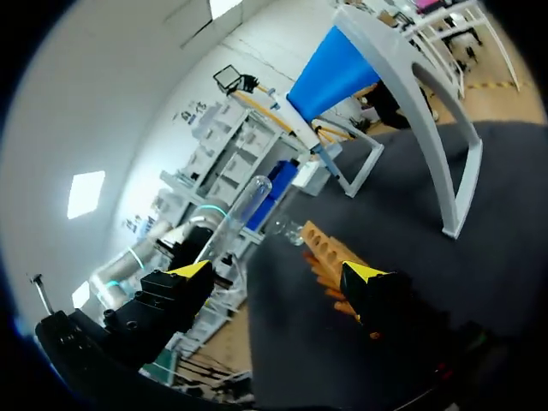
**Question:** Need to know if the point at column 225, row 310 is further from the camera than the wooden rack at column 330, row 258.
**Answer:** Yes.

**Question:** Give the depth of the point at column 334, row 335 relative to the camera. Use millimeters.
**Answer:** 221 mm.

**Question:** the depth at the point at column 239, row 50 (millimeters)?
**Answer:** 1988 mm.

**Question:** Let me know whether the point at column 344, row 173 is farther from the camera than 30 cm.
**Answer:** Yes.

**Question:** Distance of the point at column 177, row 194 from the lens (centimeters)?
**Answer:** 208.8 cm.

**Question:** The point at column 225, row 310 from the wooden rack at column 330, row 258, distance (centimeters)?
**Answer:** 284.2 cm.

